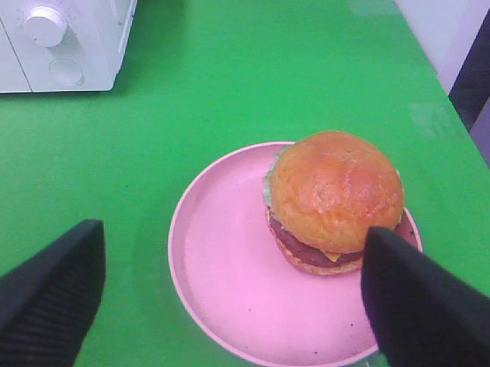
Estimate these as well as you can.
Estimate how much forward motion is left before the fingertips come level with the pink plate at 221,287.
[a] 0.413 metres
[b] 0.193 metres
b
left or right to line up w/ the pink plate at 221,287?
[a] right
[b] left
b
